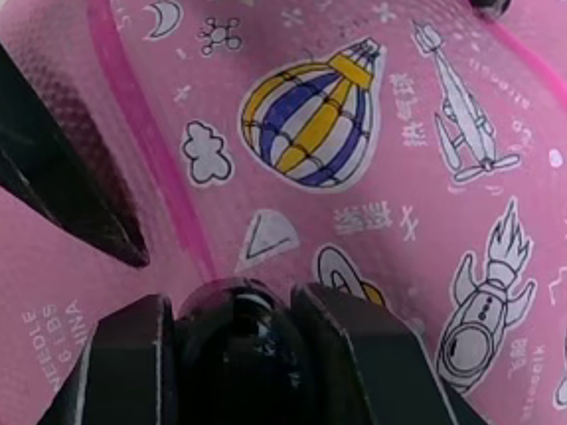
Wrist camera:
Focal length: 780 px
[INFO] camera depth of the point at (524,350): 14.1 cm
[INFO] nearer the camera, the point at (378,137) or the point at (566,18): The point at (378,137)
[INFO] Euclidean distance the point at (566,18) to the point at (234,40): 7.0 cm
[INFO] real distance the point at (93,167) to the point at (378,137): 4.9 cm
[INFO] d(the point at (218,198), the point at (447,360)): 4.7 cm
